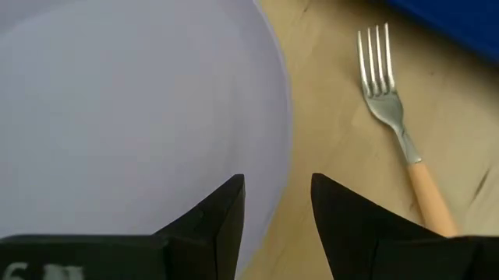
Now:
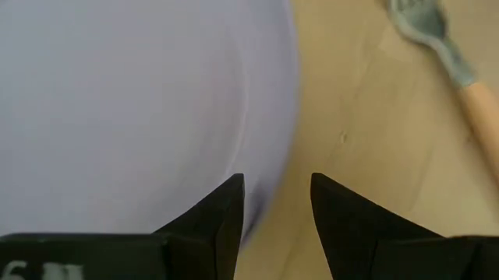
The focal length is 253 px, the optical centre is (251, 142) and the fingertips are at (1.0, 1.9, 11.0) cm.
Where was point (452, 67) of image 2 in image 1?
[406, 147]
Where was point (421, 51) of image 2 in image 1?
[385, 130]
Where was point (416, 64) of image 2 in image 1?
[380, 140]
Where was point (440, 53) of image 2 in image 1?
[398, 135]
